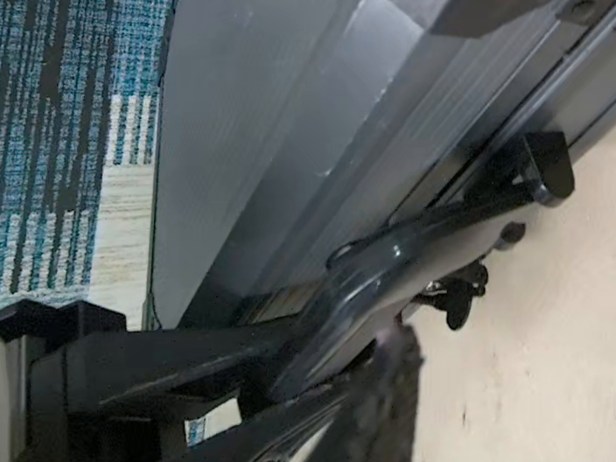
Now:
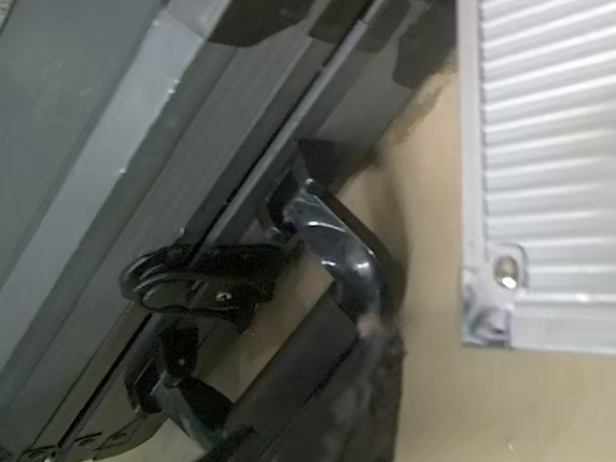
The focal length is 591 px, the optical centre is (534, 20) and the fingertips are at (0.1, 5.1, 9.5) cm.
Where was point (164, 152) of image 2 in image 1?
[373, 153]
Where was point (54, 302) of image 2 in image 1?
[262, 286]
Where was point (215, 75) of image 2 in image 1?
[436, 71]
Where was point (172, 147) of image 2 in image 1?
[382, 147]
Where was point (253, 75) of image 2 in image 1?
[481, 68]
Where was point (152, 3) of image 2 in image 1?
out of view
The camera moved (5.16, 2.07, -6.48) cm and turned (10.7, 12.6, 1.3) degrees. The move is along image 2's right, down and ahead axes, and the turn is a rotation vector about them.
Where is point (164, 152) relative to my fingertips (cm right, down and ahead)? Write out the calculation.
In image 1: (373, 153)
Lens distortion: small
Without the rotation = (373, 153) rotated by (-10.7, -12.6, -1.3) degrees = (210, 301)
Disparity in y = 301 - 152 = 149 px
Pixels from centre = 301 - 20 = 281 px
Depth = (focal length * move down - pixels from centre * move ahead) / disparity = (591 * 2.07 - 281 * (-6.48)) / 149 = (1223.37 - (-1820.88)) / 149 = 3044.25 / 149 = 20.4 cm
Right of the camera ≈ -12.8 cm
Down from the camera ≈ 4.3 cm
Offset = (right, down, depth) - fingertips = (-12.8, 4.3, 20.4) - (0.1, 5.1, 9.5) = (-12.9, -0.8, 10.9) cm
Between the fingers? no
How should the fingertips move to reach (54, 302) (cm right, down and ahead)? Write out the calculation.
In image 1: (262, 286)
Lens distortion: small
Without the rotation = (262, 286) rotated by (-10.7, -12.6, -1.3) degrees = (43, 500)
Disparity in y = 500 - 302 = 198 px
Pixels from centre = 500 - 20 = 480 px
Depth = (focal length * move down - pixels from centre * move ahead) / disparity = (591 * 2.07 - 480 * (-6.48)) / 198 = (1223.37 - (-3110.4)) / 198 = 4333.77 / 198 = 21.9 cm
Right of the camera ≈ -17.9 cm
Down from the camera ≈ 9.8 cm
Offset = (right, down, depth) - fingertips = (-17.9, 9.8, 21.9) - (0.1, 5.1, 9.5) = (-18.0, 4.7, 12.4) cm
Between the fingers? no
